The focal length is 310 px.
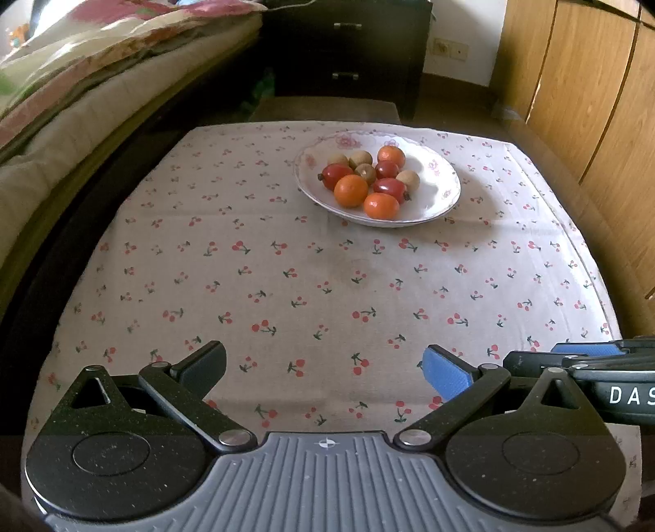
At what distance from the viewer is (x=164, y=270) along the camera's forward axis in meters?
0.263

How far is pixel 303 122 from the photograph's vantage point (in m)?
0.450

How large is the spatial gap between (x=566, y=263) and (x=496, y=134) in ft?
3.579

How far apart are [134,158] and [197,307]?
26.2 centimetres

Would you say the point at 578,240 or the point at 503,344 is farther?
the point at 578,240

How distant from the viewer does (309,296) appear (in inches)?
10.03

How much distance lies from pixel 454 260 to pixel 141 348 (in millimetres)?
295

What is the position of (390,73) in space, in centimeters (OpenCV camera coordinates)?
(23.2, -73.2, 91.3)

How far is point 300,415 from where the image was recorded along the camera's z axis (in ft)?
0.638

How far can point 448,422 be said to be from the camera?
0.211 feet

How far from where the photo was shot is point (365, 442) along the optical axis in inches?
2.37

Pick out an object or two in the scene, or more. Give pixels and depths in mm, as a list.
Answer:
- white floral plate (440, 192): 320 mm
- white cherry-print cloth (311, 278): 265 mm
- dark cabinet (348, 45): 841 mm

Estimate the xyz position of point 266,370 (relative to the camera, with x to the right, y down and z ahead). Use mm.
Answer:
(-44, 69, 214)

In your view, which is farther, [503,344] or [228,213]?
[228,213]

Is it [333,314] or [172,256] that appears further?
[172,256]

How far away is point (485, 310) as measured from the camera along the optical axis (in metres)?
0.248

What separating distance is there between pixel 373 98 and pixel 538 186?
2.755 feet

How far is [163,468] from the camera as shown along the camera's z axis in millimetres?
46
